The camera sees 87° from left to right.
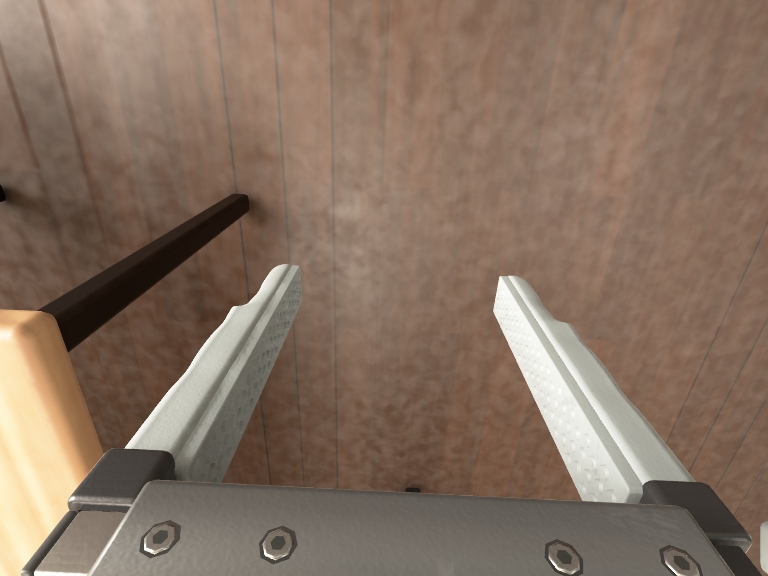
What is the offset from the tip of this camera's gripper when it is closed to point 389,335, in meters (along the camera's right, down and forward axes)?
(0.011, 0.148, 1.090)

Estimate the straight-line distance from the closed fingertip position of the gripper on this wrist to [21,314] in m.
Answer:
0.437

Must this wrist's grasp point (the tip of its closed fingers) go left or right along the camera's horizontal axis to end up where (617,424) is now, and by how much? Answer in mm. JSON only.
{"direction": "right", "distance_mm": 45}

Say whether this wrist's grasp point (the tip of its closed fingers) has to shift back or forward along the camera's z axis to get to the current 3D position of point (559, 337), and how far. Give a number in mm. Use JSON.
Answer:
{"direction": "back", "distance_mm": 47}

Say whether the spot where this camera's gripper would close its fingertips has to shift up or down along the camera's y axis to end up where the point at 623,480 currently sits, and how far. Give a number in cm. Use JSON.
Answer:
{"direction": "down", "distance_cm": 3.6}

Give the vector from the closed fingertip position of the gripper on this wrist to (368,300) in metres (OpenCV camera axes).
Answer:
(-0.053, 0.037, 1.039)

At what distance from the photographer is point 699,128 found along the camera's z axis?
986 mm

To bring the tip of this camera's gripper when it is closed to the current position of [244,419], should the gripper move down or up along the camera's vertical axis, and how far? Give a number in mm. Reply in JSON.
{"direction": "down", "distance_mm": 34}

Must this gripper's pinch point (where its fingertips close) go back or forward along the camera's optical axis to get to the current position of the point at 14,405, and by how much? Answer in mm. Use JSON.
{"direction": "forward", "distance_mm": 244}

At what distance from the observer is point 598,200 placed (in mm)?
1066

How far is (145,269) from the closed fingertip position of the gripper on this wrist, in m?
0.593

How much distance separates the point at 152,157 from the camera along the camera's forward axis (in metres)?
1.041

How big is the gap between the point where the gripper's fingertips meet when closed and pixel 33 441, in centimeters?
49.6

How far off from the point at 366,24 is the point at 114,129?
678mm

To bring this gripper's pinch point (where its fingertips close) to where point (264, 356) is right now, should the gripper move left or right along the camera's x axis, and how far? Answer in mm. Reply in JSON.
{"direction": "left", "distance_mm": 41}

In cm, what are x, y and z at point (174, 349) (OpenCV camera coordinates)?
(-67.6, 19.8, 129.6)

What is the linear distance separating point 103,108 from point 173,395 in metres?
1.205

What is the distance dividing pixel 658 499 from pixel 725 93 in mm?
1266

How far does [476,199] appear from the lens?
1.071m

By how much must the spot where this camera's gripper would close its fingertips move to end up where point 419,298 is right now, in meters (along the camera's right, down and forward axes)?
(0.100, 0.031, 1.032)
